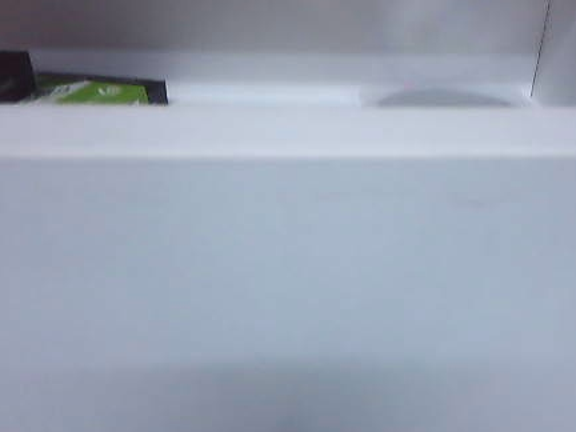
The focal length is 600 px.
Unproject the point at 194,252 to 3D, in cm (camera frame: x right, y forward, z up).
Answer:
(-1.2, 8.2, -0.5)

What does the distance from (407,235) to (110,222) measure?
0.039 m

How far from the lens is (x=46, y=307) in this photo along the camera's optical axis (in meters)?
0.086

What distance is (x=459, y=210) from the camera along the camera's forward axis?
0.080 metres

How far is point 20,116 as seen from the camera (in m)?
0.083

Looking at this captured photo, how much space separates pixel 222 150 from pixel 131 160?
1.1cm

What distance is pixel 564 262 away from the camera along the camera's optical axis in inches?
3.31

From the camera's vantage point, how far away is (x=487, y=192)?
7.9 centimetres

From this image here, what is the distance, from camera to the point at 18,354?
90 millimetres

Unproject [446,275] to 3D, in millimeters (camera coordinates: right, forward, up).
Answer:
(23, 85, -9)

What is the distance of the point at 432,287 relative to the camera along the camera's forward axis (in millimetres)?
86

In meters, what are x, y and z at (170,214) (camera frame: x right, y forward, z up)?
(-0.015, 0.079, 0.000)

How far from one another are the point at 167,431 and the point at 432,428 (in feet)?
0.141

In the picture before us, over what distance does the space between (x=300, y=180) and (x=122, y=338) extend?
0.035m

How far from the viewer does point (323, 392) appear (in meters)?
0.094

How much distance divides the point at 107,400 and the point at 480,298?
58 millimetres

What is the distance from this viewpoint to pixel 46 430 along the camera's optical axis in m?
0.097
